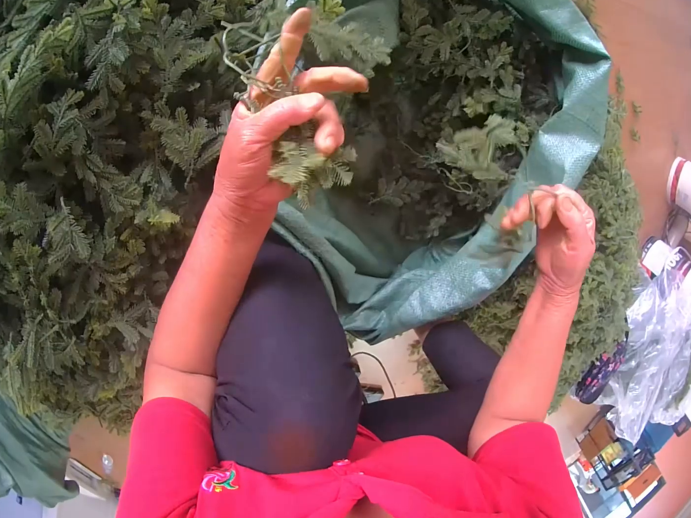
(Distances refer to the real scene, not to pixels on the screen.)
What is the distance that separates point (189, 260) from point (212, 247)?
0.098 ft

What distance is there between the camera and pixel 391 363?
0.87m

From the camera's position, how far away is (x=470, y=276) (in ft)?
1.55

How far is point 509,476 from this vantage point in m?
0.19

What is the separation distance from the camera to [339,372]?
225mm

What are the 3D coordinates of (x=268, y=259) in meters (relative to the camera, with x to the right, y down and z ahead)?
(-0.086, 0.000, 0.329)

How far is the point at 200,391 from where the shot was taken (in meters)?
0.24

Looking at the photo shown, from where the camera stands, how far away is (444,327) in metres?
0.53

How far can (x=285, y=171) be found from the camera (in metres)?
0.18

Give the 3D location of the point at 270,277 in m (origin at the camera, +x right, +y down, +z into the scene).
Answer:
(-0.079, 0.019, 0.309)

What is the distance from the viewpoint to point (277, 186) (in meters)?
0.23

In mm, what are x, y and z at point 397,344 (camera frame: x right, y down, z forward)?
(150, 244, 838)

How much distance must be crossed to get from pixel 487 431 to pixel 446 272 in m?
0.28

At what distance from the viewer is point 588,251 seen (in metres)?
0.21
